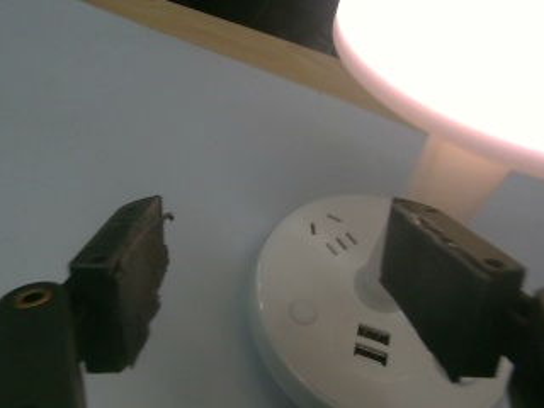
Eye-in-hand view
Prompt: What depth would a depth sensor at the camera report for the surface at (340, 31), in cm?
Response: 8.2

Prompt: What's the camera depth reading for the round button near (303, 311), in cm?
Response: 16.3

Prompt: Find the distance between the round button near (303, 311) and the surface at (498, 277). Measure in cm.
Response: 10.5

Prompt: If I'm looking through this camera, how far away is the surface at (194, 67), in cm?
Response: 33.4

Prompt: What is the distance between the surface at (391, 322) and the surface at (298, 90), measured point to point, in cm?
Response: 21.9

